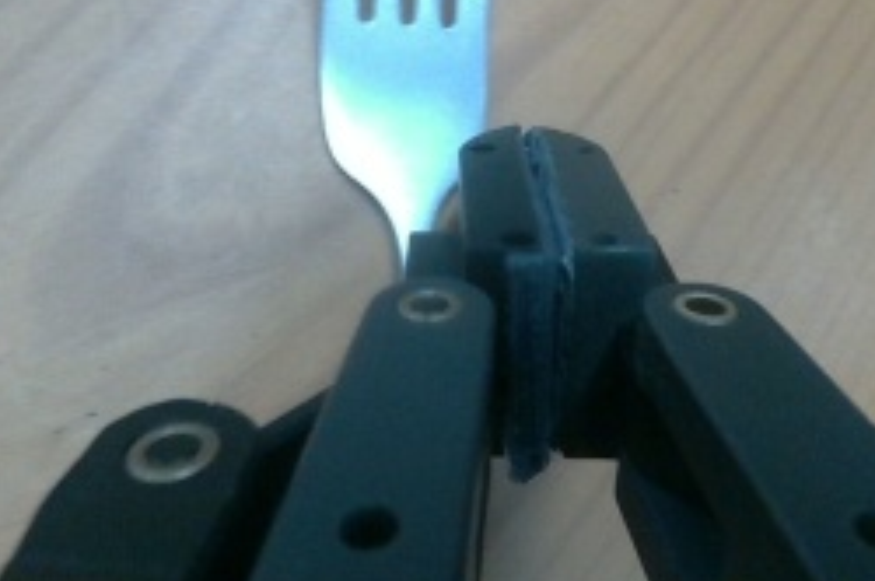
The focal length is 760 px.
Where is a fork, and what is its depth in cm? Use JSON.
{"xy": [404, 47], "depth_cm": 10.8}
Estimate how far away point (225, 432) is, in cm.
6.3
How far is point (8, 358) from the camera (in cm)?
9.0
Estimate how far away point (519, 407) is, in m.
0.082
